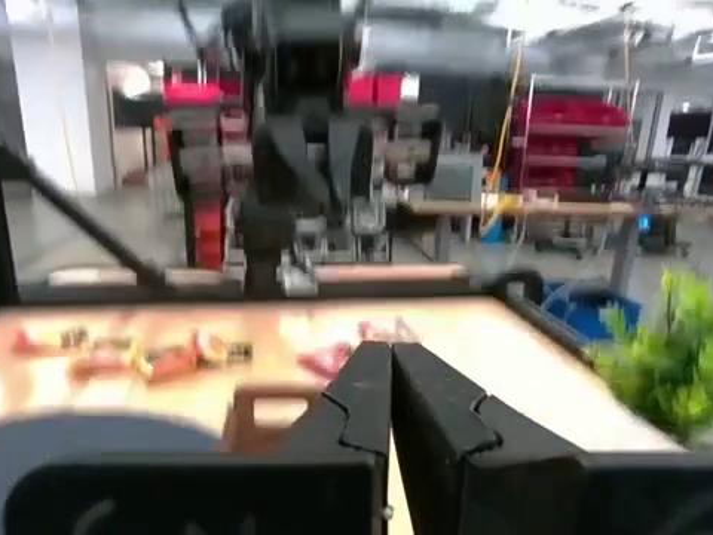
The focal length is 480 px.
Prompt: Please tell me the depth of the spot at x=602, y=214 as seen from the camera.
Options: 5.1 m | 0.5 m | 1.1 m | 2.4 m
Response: 2.4 m

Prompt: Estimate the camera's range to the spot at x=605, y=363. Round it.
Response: 0.3 m

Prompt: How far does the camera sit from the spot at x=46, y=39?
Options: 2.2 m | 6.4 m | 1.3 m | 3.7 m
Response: 3.7 m

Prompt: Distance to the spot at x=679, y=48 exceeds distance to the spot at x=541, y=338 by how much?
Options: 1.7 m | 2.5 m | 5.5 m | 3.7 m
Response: 3.7 m

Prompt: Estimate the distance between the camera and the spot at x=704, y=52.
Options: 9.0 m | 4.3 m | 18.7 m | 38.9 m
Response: 4.3 m

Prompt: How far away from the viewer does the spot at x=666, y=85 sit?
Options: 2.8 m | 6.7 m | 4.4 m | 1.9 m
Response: 4.4 m

